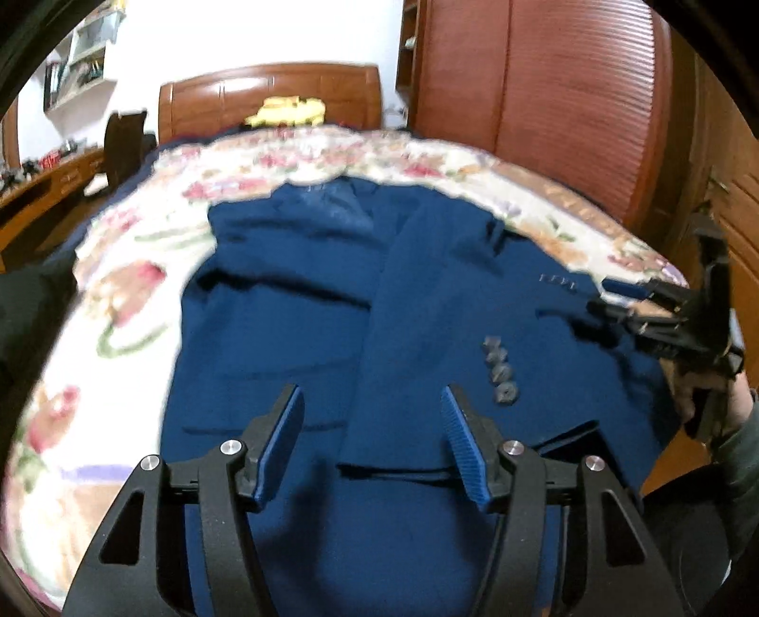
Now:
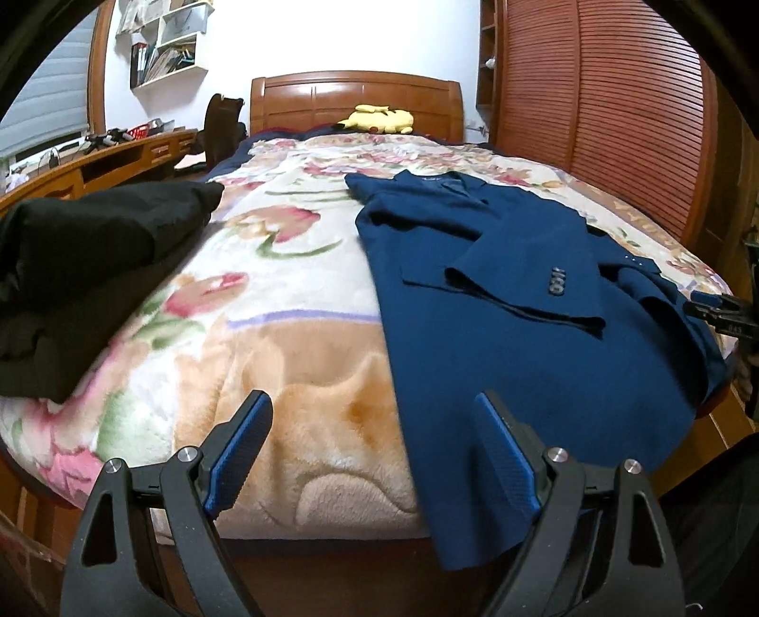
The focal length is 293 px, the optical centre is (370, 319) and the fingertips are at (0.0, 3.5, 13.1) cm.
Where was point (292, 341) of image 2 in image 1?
[90, 515]
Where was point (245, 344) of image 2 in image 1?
[69, 508]
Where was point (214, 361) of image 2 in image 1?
[56, 520]
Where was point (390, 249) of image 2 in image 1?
[196, 347]
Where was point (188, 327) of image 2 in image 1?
[41, 469]
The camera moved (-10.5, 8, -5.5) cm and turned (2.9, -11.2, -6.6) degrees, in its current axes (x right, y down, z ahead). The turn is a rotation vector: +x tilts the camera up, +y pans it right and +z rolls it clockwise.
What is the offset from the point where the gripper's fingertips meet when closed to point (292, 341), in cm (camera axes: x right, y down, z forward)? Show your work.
Same point in image 1: (90, 515)
Lens distortion: too large to triangulate
Depth by eye ≈ 15.4 cm
Right of the camera = (x - centre x) · depth / focal length = (292 - 370) · 15.4 / 293 = -4.1 cm
Down from the camera = (y - centre y) · depth / focal length = (341 - 319) · 15.4 / 293 = 1.2 cm
Offset = (right, down, depth) - fingertips = (-4.1, 1.2, 15.4) - (0.0, 3.5, 13.1) = (-4.1, -2.3, 2.3) cm
Is that point where the fingertips would close? no
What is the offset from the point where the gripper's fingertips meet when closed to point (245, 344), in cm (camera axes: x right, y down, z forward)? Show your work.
Same point in image 1: (69, 508)
Lens distortion: too large to triangulate
Depth by eye ≈ 15.3 cm
Right of the camera ≈ -7.0 cm
Down from the camera ≈ 1.4 cm
Offset = (right, down, depth) - fingertips = (-7.0, 1.4, 15.3) - (0.0, 3.5, 13.1) = (-7.0, -2.1, 2.2) cm
Is that point where the fingertips would close? no
